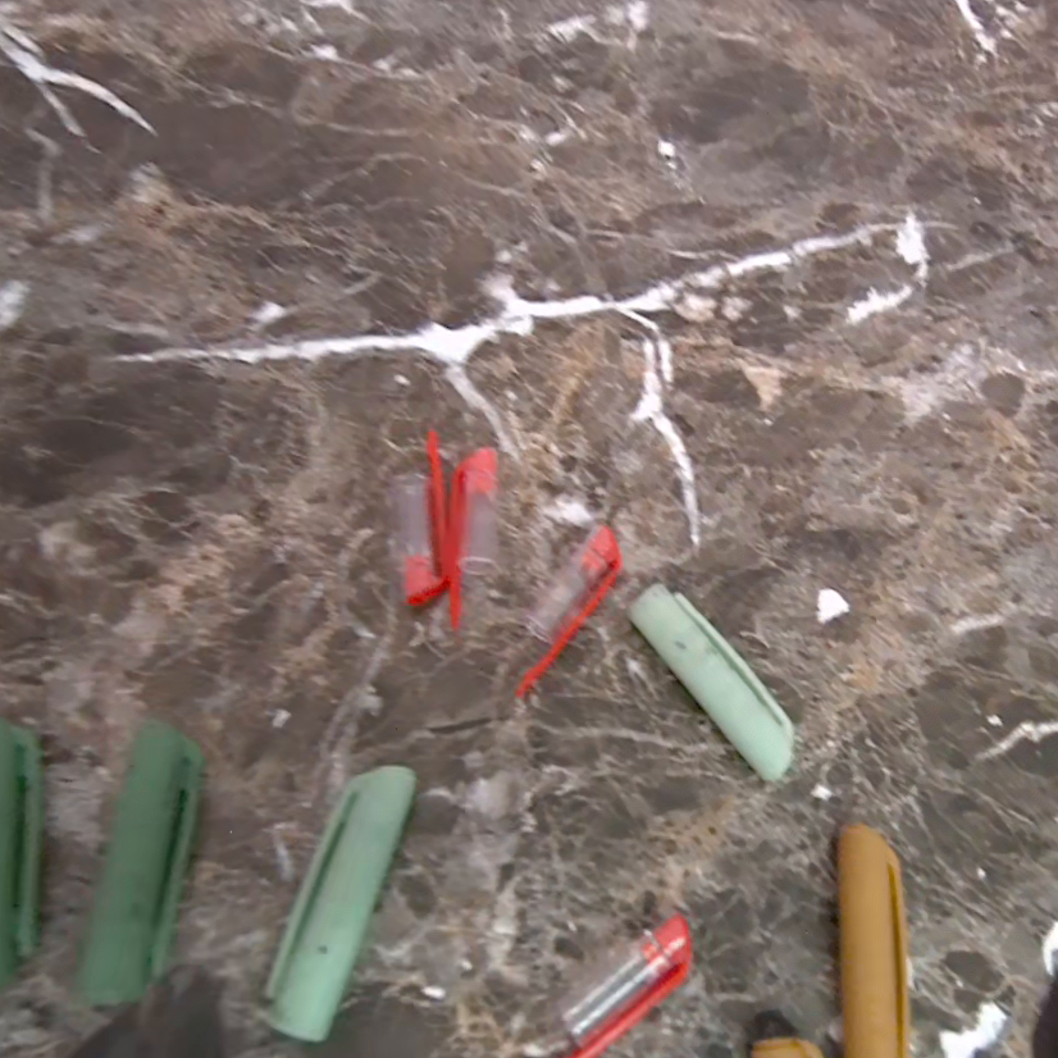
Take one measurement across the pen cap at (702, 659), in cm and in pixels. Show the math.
Physical size ≈ 6.0 cm
Edges: (644, 589), (791, 766)
Size in the image = √((791 - 644)² + (766 - 589)²) = 230 px
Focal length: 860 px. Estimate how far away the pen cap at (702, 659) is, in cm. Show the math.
Depth = focal length × physical size / size in the image = 860 × 6.0 / 230 = 22.4 cm
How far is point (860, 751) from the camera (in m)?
0.24
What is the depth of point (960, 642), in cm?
25.9
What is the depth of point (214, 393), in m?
0.26
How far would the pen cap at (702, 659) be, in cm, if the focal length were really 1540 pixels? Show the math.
Depth = focal length × physical size / size in the image = 1540 × 6.0 / 230 = 40.2 cm
